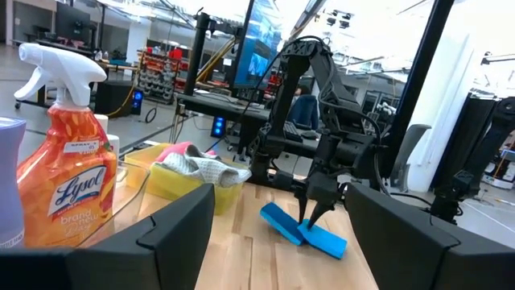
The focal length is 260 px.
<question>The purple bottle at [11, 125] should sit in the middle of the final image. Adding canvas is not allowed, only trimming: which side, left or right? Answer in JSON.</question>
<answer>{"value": "right"}</answer>
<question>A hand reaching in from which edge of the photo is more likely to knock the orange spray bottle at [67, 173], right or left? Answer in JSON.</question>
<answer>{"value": "left"}</answer>
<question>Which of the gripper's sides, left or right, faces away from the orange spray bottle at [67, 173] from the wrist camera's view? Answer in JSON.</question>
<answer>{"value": "right"}</answer>
